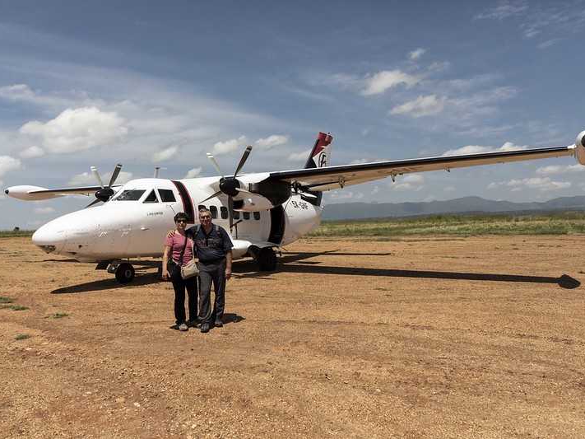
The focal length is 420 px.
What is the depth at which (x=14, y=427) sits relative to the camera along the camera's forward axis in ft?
11.9

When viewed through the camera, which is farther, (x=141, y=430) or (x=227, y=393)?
(x=227, y=393)

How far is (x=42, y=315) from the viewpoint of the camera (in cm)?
812

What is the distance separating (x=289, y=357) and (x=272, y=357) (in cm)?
22

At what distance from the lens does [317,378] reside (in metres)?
4.76

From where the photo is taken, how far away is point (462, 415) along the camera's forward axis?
380 cm

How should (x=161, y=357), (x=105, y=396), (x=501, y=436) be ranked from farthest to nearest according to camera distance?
(x=161, y=357), (x=105, y=396), (x=501, y=436)

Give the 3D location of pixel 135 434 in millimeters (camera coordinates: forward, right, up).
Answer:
(3536, -1327, -1815)

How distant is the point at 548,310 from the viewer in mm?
8024

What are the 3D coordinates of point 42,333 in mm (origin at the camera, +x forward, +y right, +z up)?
(6859, -4085, -1856)

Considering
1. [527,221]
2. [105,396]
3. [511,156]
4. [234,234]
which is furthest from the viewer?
[527,221]

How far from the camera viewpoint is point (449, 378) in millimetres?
4709

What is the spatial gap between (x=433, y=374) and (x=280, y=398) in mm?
1867

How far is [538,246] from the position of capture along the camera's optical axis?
2140cm

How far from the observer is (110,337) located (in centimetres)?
658

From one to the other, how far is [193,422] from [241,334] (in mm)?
2908

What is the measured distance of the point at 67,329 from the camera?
710 cm

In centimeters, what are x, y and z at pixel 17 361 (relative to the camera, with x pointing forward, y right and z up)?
(541, -354, -183)

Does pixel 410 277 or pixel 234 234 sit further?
pixel 234 234

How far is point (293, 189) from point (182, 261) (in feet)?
37.7

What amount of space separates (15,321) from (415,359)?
277 inches

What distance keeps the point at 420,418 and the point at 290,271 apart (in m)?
11.6

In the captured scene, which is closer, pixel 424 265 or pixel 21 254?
pixel 424 265
